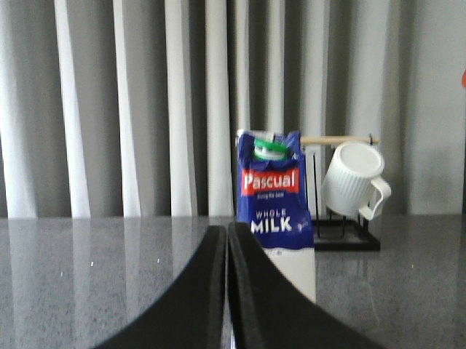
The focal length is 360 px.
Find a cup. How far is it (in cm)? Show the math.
Pixel: (352, 181)
Edge pixels: (346, 215), (372, 147)
Size in pixels = √((372 − 346)² + (215 − 147)²) = 73 px
Physical size ≈ 11.7 cm
Depth = focal length × physical size ÷ size in pixels = 360 × 11.7 ÷ 73 = 57.7 cm
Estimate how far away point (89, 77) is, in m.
0.767
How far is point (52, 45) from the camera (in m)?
0.783
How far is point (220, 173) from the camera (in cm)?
77.1
